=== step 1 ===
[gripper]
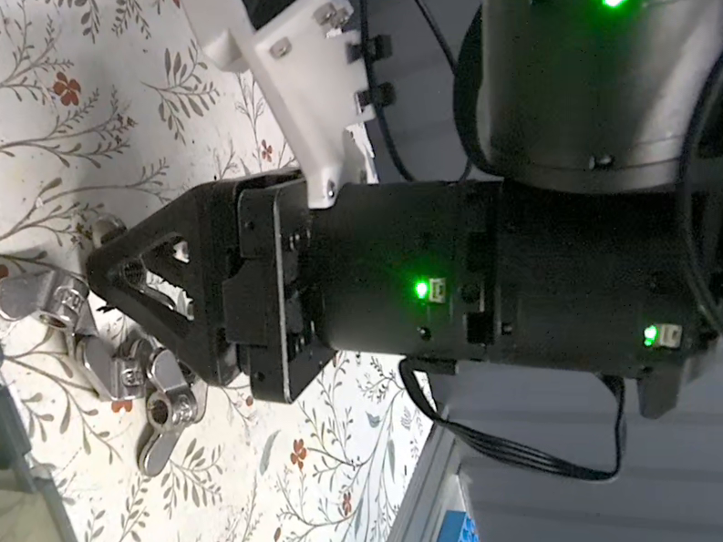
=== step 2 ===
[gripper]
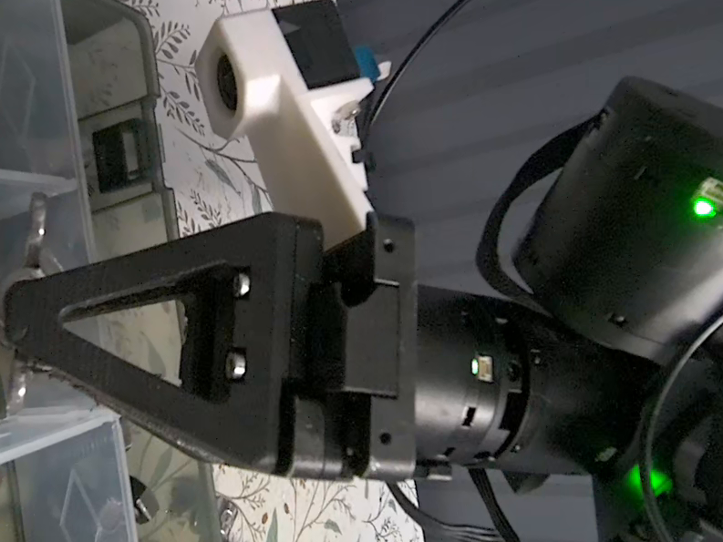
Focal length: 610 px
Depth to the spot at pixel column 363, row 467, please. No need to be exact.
16 cm
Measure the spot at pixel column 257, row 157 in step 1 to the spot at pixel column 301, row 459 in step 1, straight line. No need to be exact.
18 cm
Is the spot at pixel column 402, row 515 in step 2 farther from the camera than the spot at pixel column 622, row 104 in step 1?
yes
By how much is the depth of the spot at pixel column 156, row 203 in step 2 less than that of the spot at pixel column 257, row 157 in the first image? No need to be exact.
14 cm
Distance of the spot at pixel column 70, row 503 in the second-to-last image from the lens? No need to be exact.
22 cm
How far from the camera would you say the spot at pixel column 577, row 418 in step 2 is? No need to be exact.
22 cm
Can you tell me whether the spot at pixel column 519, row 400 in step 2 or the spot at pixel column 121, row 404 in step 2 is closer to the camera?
the spot at pixel column 121, row 404 in step 2
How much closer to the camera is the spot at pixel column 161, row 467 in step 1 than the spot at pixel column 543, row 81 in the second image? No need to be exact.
40 cm
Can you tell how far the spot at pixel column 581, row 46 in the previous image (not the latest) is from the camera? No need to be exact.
16 cm
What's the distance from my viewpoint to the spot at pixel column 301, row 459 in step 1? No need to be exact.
40 cm
